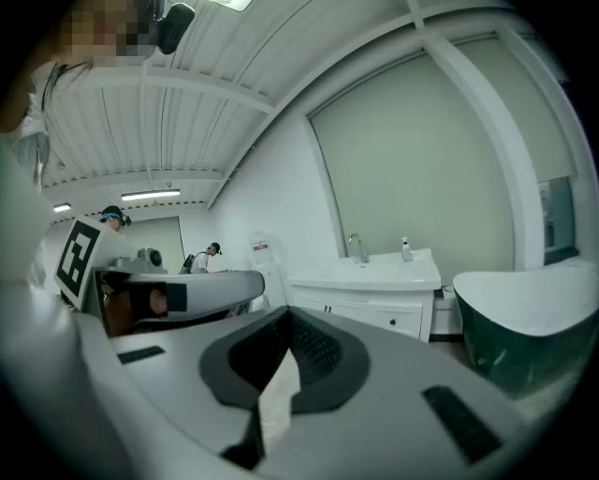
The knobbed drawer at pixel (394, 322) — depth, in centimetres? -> 57.2 centimetres.
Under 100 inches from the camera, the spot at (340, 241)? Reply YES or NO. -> YES.
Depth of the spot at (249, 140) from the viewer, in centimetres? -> 168.9 centimetres.
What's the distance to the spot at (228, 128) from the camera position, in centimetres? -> 153.9 centimetres.
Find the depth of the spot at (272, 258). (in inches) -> 78.5 inches.
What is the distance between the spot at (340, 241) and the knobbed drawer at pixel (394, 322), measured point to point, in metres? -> 0.854 metres.
